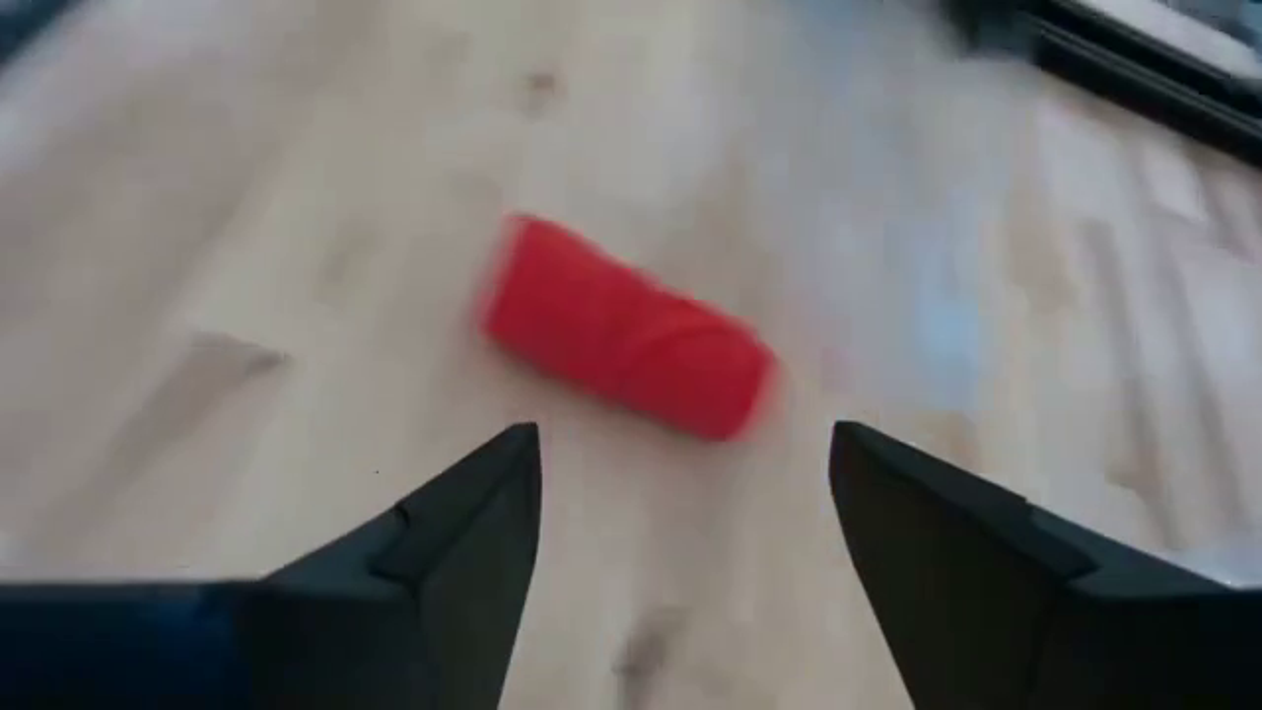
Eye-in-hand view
(1) What width must the gripper clear to close on the small red cloth roll?
Solution: 4.6 centimeters.
(2) How much does the small red cloth roll measure along its longest side?
Solution: 10.2 centimeters.
(3) Checking: how far is the small red cloth roll from my camera right now?
Solution: 22.4 centimeters.
